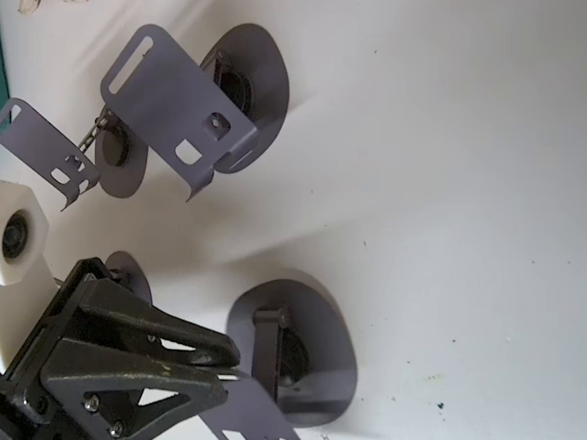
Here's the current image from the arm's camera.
(1) How far into the scene is the spot at 140,117, counting from the camera? (Unit: inches)
Solution: 10.7
(2) please estimate depth for the spot at 191,153
(Unit: inches)
Solution: 11.8
(3) Which object lies further away from the lens, the spot at 63,308 or the spot at 206,26?
Solution: spot at 206,26
(4) Need the farther of the spot at 419,294 and the spot at 115,8 from the camera.
Solution: spot at 115,8
